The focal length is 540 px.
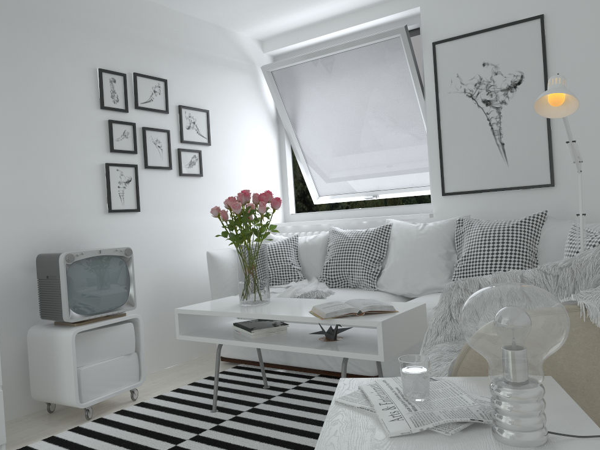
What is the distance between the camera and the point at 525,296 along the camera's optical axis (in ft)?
3.00

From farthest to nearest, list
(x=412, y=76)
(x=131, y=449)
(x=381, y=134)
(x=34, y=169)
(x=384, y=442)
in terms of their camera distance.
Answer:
(x=381, y=134) → (x=412, y=76) → (x=34, y=169) → (x=131, y=449) → (x=384, y=442)

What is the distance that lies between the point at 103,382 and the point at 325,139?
2707 millimetres

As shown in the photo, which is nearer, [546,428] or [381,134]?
[546,428]

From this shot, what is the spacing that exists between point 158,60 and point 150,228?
1.16 metres

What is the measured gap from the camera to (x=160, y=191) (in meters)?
3.67

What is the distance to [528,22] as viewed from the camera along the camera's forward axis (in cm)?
343

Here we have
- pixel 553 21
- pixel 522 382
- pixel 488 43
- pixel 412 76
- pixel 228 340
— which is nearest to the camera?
pixel 522 382

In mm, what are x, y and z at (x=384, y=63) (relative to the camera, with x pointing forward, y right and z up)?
(4018, 622, 1196)

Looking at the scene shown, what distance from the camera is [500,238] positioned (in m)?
3.07

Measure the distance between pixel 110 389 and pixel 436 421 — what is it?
7.39 feet

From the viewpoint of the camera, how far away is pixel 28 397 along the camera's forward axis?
288cm

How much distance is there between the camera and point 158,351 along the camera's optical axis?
3.59 metres

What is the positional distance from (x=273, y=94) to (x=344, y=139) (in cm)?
72

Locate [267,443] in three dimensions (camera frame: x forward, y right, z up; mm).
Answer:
(2291, -138, -922)

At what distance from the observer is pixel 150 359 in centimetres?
353

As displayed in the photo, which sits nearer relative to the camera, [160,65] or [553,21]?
[553,21]

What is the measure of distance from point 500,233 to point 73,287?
7.61 ft

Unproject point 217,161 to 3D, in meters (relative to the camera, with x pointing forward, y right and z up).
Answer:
(4.13, -0.63, 0.48)

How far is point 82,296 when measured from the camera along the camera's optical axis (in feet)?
9.01

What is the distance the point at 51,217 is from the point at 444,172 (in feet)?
8.31

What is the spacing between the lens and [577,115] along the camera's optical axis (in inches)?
130
